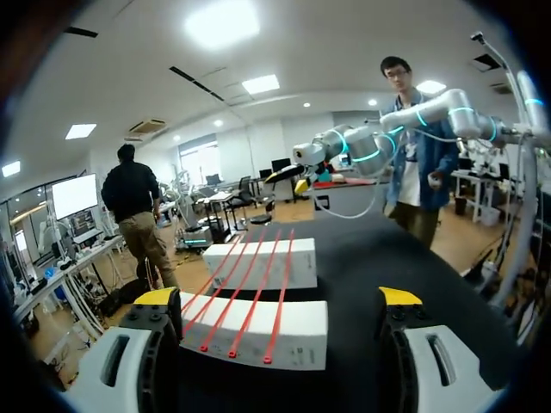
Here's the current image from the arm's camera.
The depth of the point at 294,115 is 4.68 metres.
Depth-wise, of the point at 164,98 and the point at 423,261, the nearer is the point at 423,261.
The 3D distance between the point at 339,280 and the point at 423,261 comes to 0.26 metres.
